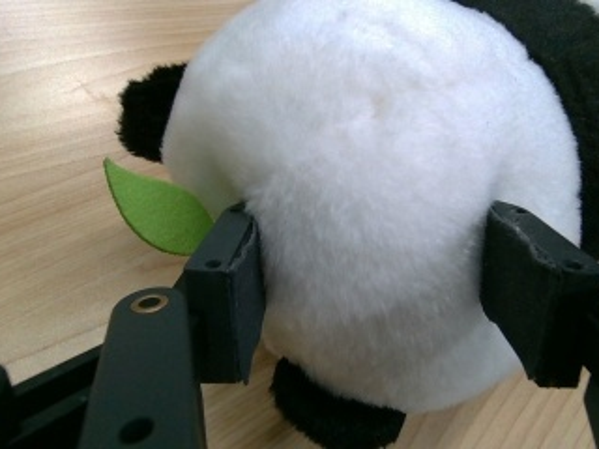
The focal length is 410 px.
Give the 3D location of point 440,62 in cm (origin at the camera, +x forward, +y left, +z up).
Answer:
(8.7, -3.1, 3.6)

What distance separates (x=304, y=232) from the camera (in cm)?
8.8

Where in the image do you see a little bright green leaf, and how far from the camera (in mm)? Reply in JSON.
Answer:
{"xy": [154, 206], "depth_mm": 122}

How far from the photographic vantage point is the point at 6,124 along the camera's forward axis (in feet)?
0.609

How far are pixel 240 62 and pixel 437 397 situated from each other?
0.092 m

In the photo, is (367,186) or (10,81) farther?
(10,81)

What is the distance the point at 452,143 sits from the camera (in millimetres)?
84

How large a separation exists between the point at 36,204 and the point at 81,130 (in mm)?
45

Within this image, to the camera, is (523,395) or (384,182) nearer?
(384,182)

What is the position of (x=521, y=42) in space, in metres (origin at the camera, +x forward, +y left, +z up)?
(0.099, -0.057, 0.047)

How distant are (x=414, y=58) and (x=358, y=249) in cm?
4.4

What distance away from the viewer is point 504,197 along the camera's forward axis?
9.1 cm

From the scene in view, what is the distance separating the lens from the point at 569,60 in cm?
10.1

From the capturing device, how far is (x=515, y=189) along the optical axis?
9.2cm

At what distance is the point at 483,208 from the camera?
87mm

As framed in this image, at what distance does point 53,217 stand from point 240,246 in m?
0.118

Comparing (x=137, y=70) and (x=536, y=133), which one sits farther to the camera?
(x=137, y=70)

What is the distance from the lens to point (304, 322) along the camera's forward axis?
9.3 centimetres
